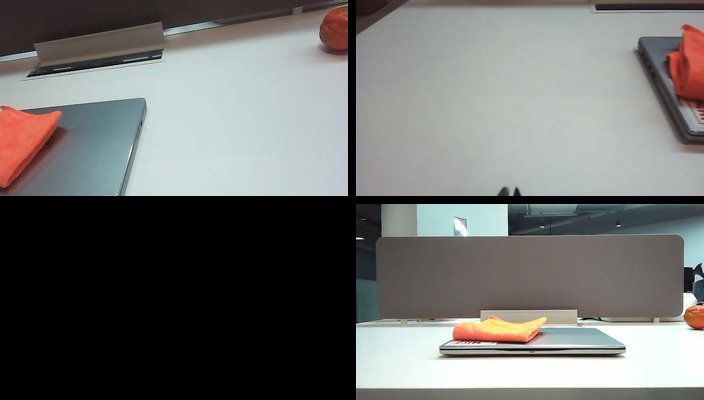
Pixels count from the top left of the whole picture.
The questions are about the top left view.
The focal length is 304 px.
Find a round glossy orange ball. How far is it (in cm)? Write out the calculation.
Pixel: (335, 28)
Edge pixels: (333, 10), (333, 48)
Size in the image = 48 - 10 = 38 px
Actual size ≈ 6.7 cm
Depth = focal length × actual size / size in the image = 304 × 6.7 / 38 = 53.6 cm
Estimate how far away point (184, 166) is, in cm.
42.3
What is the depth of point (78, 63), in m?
0.826
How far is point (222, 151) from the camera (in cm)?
42.9
